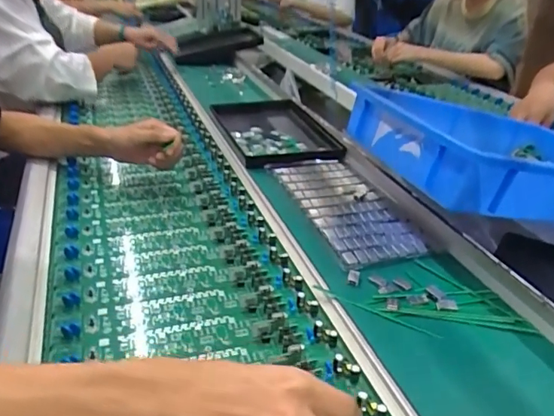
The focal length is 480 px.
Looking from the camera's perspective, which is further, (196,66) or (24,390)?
(196,66)

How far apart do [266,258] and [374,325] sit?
168 millimetres

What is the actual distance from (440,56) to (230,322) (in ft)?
4.127

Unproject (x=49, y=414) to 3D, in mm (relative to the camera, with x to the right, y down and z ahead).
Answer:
(-140, 127, 299)

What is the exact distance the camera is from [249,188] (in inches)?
31.76

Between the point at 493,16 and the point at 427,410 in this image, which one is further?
the point at 493,16

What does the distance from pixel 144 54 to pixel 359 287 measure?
3.997 feet

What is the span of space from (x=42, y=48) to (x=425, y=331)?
96.8 centimetres

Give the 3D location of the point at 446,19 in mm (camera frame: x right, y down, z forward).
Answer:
(599, -663, 1711)

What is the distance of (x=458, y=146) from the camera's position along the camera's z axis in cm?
53.4

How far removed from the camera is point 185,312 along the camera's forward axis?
0.541m

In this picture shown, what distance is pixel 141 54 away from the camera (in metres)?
1.536

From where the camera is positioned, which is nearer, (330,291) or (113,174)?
(330,291)

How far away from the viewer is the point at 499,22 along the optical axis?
59.96 inches

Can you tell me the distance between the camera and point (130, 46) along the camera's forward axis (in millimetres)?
1397

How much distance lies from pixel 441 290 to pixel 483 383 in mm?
131

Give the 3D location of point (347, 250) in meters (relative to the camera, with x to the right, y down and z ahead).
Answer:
(0.091, 0.055, 0.629)

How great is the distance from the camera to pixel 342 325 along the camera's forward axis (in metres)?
0.527

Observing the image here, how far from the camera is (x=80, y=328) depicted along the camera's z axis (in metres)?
0.500

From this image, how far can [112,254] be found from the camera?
62.6 centimetres

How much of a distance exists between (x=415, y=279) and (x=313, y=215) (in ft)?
0.611

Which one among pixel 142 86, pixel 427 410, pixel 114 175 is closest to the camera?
pixel 427 410

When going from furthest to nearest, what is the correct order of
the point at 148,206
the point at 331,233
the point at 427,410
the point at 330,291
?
1. the point at 148,206
2. the point at 331,233
3. the point at 330,291
4. the point at 427,410
